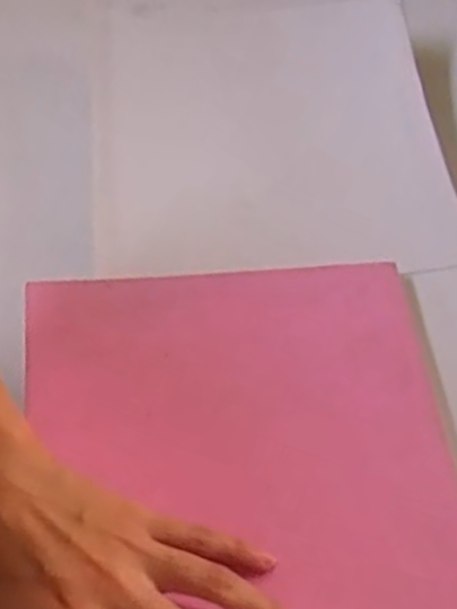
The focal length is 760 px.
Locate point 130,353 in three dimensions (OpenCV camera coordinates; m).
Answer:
(-0.054, 0.028, 0.428)

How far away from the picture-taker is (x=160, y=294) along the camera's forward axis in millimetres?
448

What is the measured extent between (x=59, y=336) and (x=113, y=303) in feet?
0.12

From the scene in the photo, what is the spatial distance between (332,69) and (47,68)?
22.4 centimetres

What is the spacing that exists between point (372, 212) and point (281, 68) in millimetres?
160

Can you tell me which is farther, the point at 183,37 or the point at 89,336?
the point at 183,37

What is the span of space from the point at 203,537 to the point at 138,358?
4.64 inches

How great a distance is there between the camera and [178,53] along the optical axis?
621mm

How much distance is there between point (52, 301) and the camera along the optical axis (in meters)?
0.44

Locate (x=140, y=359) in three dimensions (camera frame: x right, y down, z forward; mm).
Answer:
(-48, 31, 427)

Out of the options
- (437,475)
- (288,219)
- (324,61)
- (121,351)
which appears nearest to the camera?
(437,475)

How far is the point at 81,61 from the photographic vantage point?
61.8cm

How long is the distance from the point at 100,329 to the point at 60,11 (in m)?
0.35

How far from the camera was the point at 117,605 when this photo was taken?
310mm

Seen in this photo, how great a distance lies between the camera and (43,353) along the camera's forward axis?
0.42 m

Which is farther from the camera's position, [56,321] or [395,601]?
[56,321]

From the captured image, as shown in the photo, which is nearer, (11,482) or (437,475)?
(11,482)

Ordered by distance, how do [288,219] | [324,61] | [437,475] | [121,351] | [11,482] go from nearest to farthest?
1. [11,482]
2. [437,475]
3. [121,351]
4. [288,219]
5. [324,61]

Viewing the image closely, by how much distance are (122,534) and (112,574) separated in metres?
0.02

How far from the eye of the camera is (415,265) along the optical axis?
47.4 centimetres

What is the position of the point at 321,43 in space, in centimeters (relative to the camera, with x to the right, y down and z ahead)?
(7.4, -20.6, 61.0)

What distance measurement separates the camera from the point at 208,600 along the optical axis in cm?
33.2

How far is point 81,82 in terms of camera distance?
61.1cm
